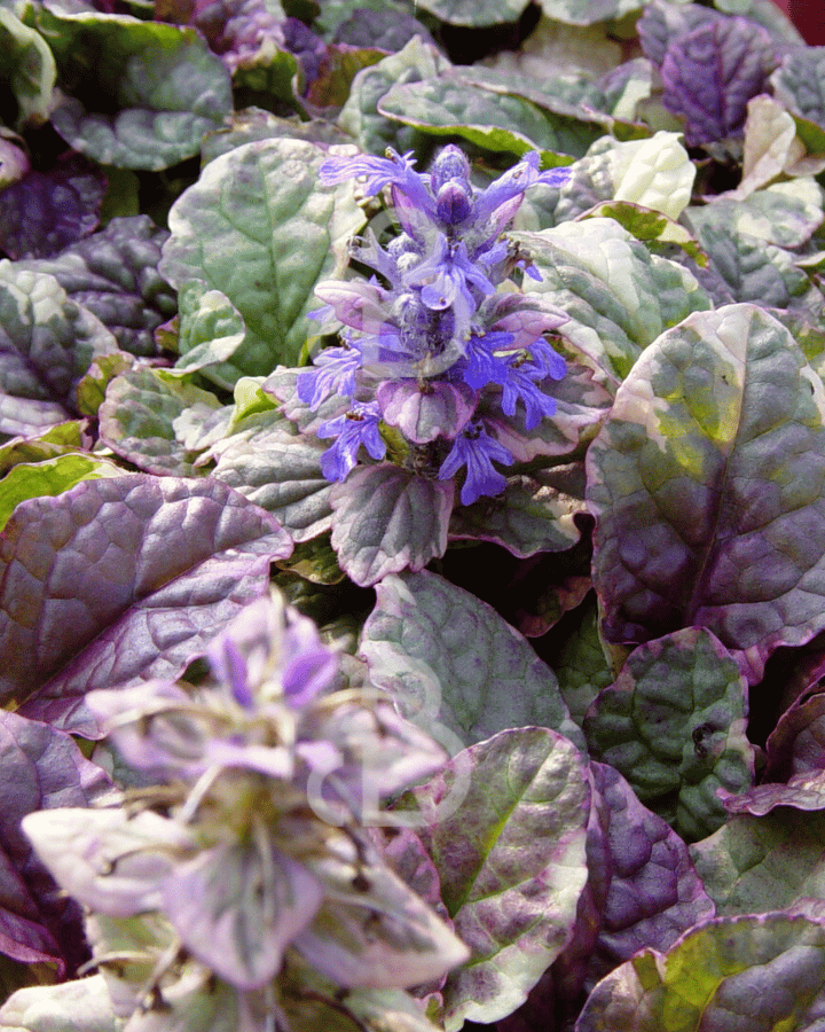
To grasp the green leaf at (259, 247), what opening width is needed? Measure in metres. I'd say 0.036 m.
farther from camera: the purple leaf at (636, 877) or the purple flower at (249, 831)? The purple leaf is deeper.
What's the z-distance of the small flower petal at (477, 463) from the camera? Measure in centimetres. About 26.1 cm from the camera.
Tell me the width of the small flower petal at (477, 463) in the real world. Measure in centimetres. Just about 1.2 cm.
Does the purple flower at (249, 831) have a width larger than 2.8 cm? yes
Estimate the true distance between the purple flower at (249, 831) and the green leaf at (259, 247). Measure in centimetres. 17.6 cm
